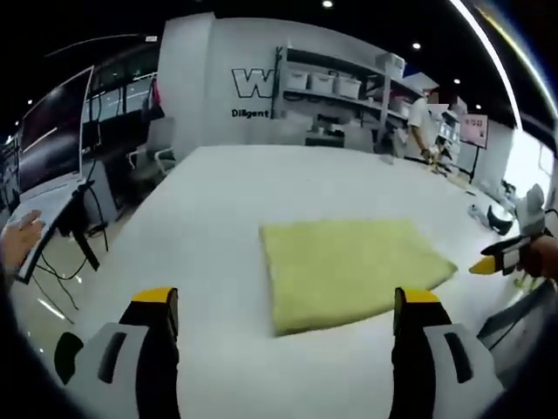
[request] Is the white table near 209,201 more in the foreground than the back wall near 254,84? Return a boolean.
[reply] true
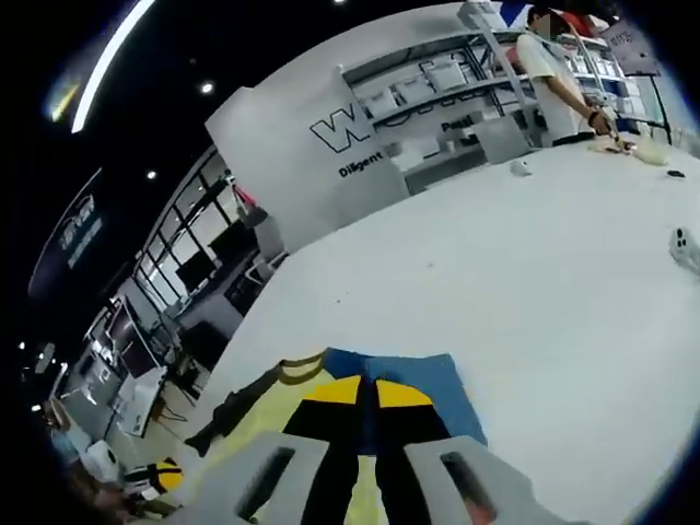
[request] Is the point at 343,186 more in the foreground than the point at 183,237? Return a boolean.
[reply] true
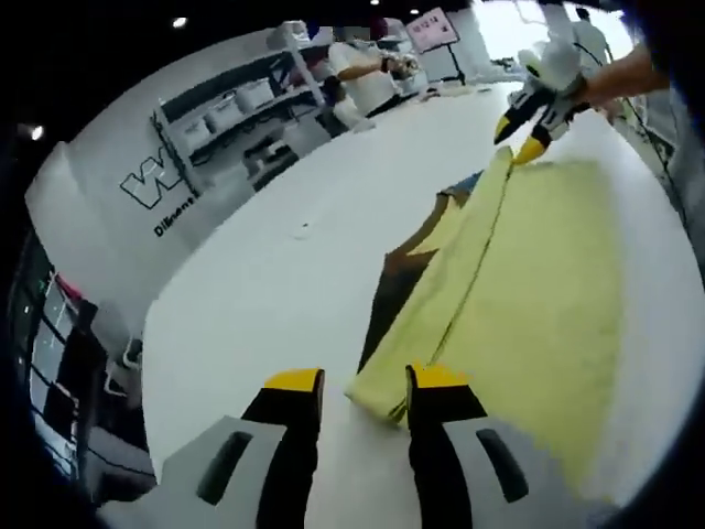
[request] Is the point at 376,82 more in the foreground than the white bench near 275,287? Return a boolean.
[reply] false
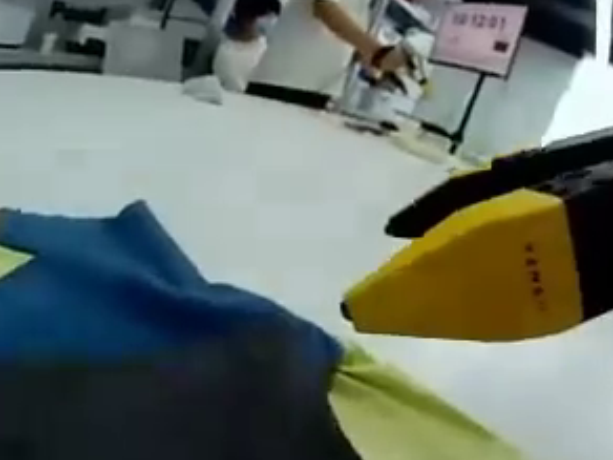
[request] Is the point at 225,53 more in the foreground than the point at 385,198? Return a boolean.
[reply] false
